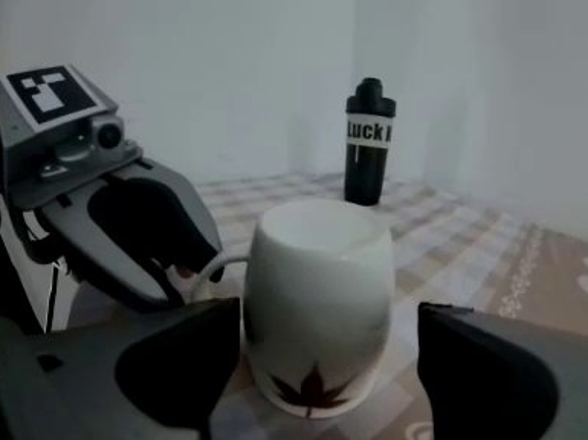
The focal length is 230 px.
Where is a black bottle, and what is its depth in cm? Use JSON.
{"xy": [371, 112], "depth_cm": 36.1}
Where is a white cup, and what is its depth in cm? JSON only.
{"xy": [319, 258], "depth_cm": 7.9}
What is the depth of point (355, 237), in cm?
8.9
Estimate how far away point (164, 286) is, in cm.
9.7
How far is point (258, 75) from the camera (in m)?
0.53
